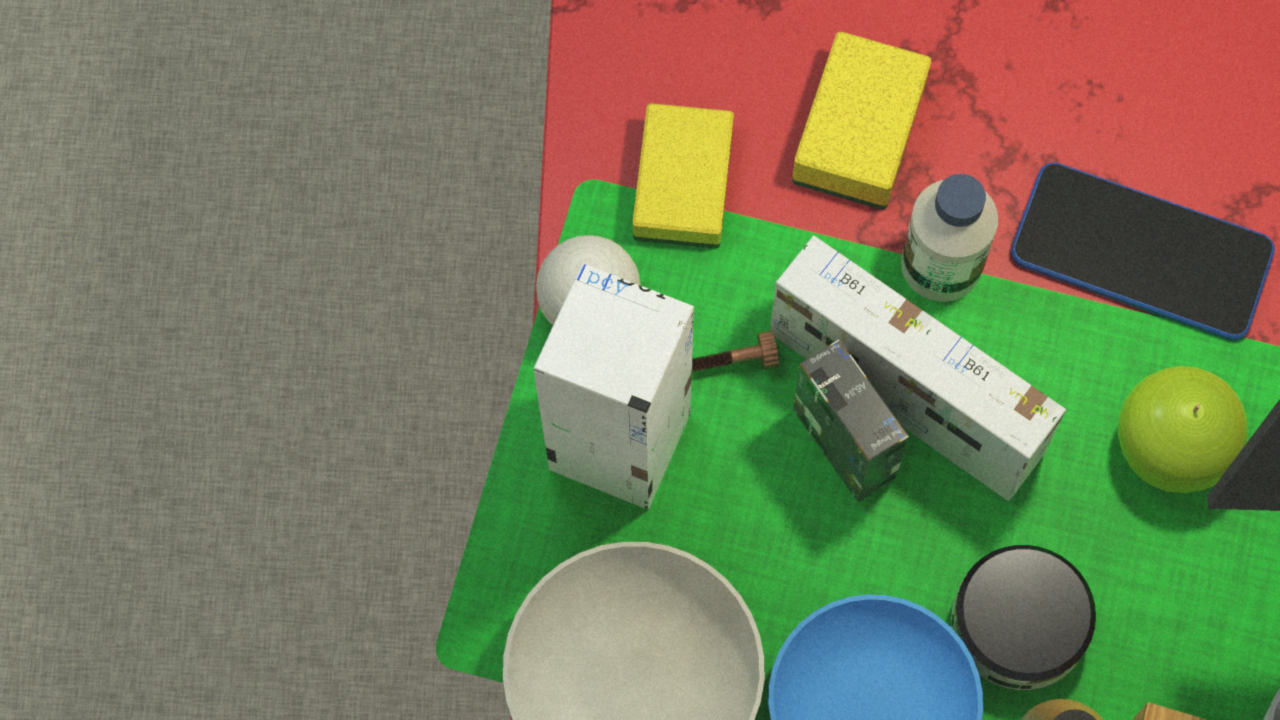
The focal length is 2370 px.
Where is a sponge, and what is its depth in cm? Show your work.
Pixel: (683, 176)
Edges: (675, 244), (690, 107)
Span in the image = sqrt((690 - 675)**2 + (244 - 107)**2) = 138 px
True span ~ 9.3 cm
Distance from the camera = focal length * true span / span in the image = 2370 * 9.3 / 138 = 159.7 cm
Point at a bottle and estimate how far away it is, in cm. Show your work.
Pixel: (949, 238)
Edges: (909, 227), (990, 247)
Span in the image = sqrt((990 - 909)**2 + (247 - 227)**2) = 83 px
True span ~ 5.1 cm
Distance from the camera = focal length * true span / span in the image = 2370 * 5.1 / 83 = 145.6 cm
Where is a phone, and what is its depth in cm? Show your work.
Pixel: (1143, 251)
Edges: (1025, 210), (1260, 292)
Span in the image = sqrt((1260 - 1025)**2 + (292 - 210)**2) = 249 px
True span ~ 16.0 cm
Distance from the camera = focal length * true span / span in the image = 2370 * 16.0 / 249 = 152.3 cm
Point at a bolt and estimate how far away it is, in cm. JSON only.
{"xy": [743, 355], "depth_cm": 151.4}
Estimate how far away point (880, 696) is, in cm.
145.0
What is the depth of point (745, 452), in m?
1.509
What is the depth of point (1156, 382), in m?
1.457
